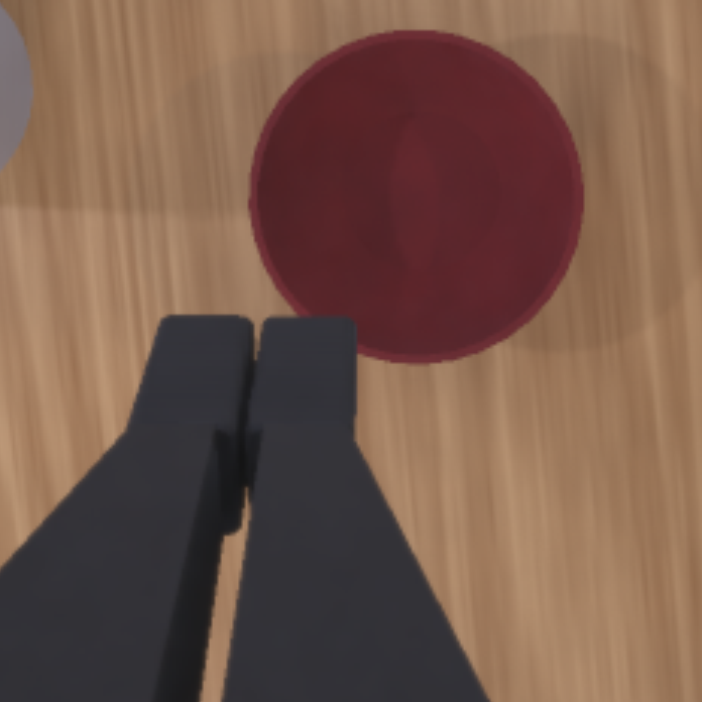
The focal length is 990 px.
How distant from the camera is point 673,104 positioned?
33.2 cm

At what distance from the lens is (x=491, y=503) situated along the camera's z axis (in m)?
0.374

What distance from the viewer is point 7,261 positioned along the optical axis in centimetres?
38.0

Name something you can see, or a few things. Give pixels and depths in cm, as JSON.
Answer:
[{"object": "bowl", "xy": [416, 195], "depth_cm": 34.8}]

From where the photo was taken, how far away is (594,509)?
0.369m
